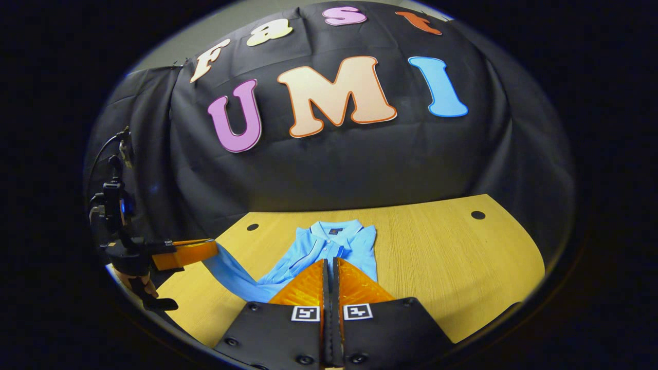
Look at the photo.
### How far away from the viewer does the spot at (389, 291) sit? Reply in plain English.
The camera is 253 millimetres from the spot at (389, 291).

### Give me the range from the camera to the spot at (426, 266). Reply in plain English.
281 millimetres.

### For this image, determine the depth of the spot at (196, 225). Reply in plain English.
Somewhere near 690 millimetres.

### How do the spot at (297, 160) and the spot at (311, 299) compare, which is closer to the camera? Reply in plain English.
The spot at (311, 299).

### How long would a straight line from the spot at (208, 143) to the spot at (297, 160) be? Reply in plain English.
Just about 403 millimetres.

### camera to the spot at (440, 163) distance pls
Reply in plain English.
Depth: 476 millimetres.

